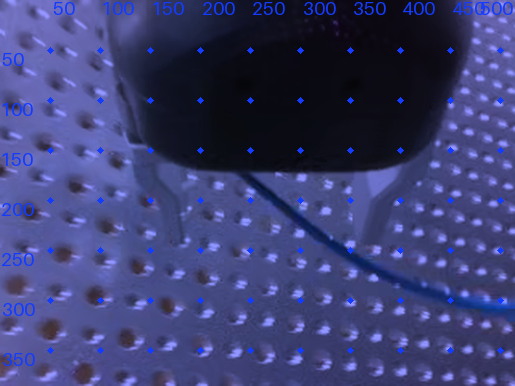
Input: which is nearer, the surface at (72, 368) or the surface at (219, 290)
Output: surface at (72, 368)
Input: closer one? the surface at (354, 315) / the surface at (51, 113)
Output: surface at (51, 113)
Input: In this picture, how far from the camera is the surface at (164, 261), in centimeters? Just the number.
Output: 20.0
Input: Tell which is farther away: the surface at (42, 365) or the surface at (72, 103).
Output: surface at (72, 103)
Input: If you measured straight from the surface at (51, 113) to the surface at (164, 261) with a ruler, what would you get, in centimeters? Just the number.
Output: 7.7
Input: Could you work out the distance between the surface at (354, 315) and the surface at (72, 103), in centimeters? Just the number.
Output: 15.8
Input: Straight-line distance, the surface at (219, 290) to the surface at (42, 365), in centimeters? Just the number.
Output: 7.3
